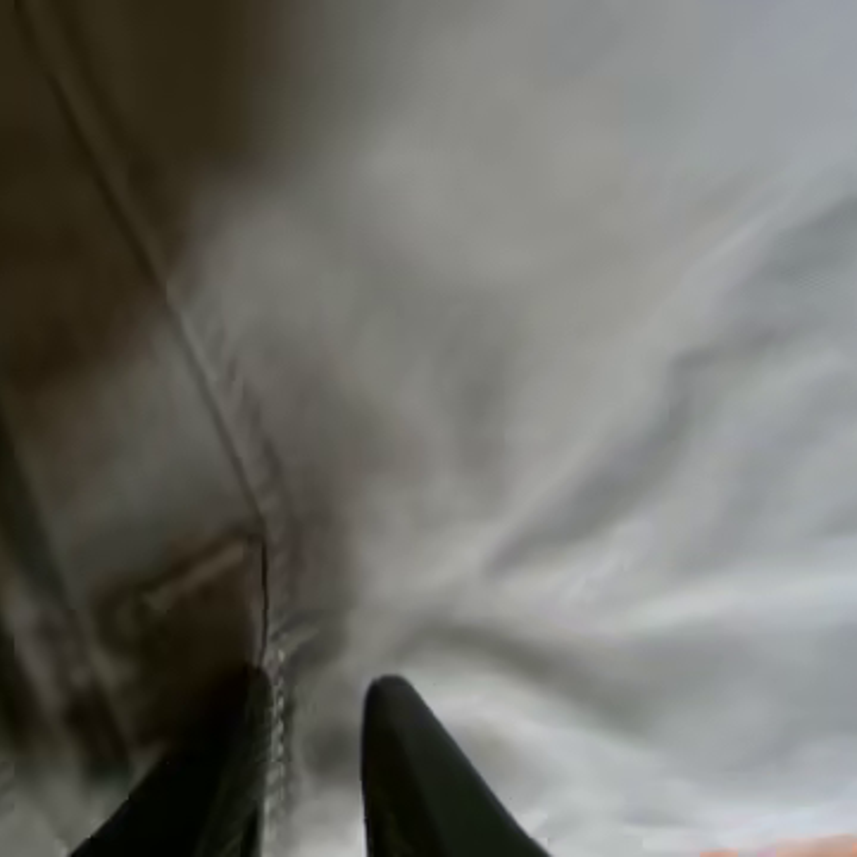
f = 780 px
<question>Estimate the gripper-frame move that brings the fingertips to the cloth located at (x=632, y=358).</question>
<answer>4.5 cm to the right / 3.3 cm up / 3.3 cm forward</answer>
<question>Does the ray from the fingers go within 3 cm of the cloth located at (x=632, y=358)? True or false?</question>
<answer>false</answer>
